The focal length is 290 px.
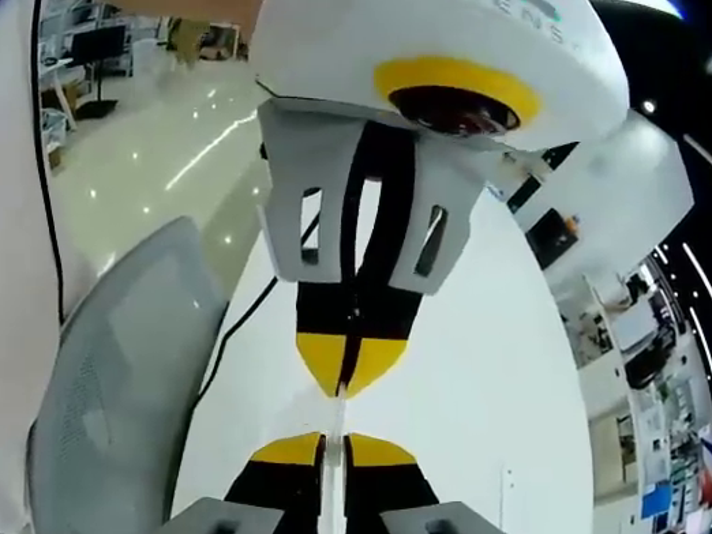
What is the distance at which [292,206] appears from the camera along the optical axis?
0.314 ft

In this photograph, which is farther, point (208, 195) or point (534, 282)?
point (208, 195)

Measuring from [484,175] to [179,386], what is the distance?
15.19 inches

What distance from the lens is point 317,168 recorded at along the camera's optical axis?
9.0cm

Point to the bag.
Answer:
(336, 412)

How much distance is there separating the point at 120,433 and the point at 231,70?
221.78 inches

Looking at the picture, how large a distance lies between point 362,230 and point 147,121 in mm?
2961

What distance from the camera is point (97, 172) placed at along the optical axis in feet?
4.910

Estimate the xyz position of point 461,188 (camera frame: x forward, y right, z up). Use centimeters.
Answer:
(9.4, 3.7, 2.8)

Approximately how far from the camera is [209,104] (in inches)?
110.78

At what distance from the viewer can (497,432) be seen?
484 millimetres

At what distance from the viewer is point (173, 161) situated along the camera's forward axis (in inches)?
76.92

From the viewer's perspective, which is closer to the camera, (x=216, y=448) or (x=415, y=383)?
(x=216, y=448)

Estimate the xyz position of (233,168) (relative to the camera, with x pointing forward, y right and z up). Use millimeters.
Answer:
(2211, -1018, 869)

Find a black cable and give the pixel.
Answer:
(225, 337)

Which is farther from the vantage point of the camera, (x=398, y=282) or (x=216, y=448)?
(x=216, y=448)

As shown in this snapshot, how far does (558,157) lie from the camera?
272.2cm

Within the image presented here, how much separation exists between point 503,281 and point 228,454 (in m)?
0.932

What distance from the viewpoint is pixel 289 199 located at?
3.72 inches

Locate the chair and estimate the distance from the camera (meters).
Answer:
(119,397), 0.200 meters
